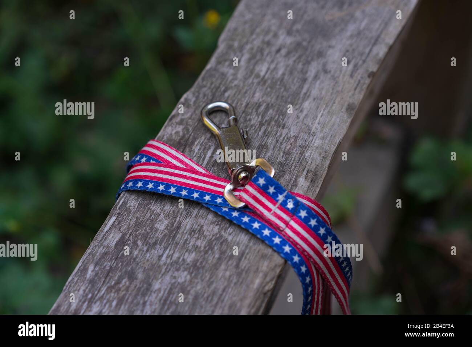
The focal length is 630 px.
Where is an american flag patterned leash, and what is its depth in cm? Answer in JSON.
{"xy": [258, 217], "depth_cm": 35.0}
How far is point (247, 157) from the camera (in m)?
0.36
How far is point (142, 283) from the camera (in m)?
0.34
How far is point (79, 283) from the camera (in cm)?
34.5
